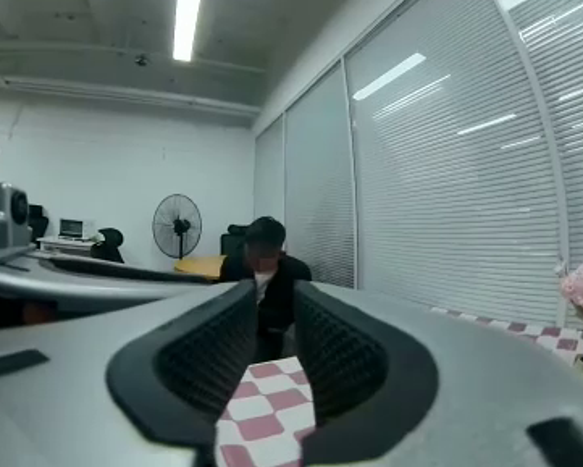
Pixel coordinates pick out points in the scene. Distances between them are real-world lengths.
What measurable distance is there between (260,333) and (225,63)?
2.934 m

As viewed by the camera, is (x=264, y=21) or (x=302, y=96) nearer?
(x=302, y=96)

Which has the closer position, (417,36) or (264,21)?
(417,36)

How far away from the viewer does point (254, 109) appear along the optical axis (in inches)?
124.93

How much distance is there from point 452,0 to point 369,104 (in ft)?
2.529

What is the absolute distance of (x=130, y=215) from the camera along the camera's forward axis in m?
2.955

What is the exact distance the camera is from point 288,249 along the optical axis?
254.6 centimetres

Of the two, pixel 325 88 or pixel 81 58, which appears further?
pixel 81 58

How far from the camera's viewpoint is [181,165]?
3.185 m

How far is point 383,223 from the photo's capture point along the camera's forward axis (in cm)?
136.4

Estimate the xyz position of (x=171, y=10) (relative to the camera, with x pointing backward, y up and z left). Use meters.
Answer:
(-1.956, 2.685, 1.505)

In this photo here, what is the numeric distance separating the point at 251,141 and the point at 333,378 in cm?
384.9

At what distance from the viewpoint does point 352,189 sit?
1.566m

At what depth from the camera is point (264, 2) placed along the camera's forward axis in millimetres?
1991

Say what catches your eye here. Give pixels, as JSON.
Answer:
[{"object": "checked cloth", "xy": [264, 409]}]

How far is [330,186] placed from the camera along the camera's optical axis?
1.819 m

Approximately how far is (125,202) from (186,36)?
2.335 meters

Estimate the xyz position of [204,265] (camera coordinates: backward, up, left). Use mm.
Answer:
(-2066, -299, 742)
